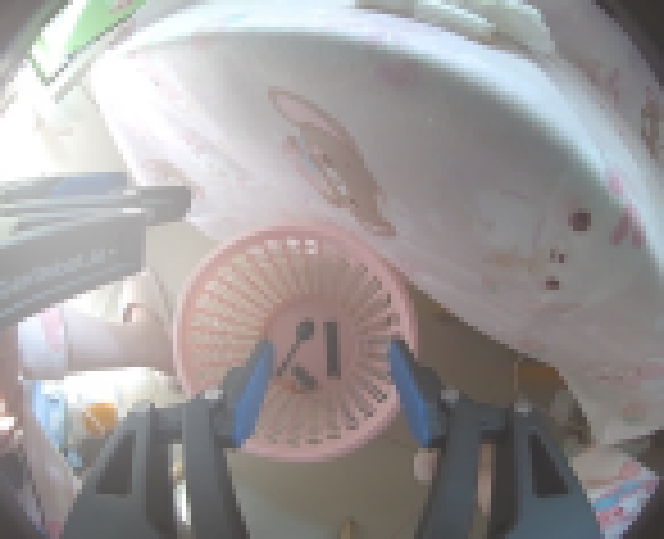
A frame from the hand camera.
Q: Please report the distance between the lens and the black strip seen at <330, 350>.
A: 43.2 centimetres
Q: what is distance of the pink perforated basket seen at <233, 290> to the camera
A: 30.6 centimetres
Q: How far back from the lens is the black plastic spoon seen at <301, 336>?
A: 43.8 centimetres
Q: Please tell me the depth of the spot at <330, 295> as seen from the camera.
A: 41.0 centimetres
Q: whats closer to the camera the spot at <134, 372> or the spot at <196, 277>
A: The spot at <196, 277>
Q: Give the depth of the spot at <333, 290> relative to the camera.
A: 38.4 centimetres
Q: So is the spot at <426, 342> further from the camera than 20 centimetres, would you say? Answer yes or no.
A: Yes
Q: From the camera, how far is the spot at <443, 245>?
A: 10.1 centimetres
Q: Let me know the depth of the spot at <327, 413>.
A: 30.1 centimetres
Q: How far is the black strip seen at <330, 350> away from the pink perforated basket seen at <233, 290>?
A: 20.8 centimetres
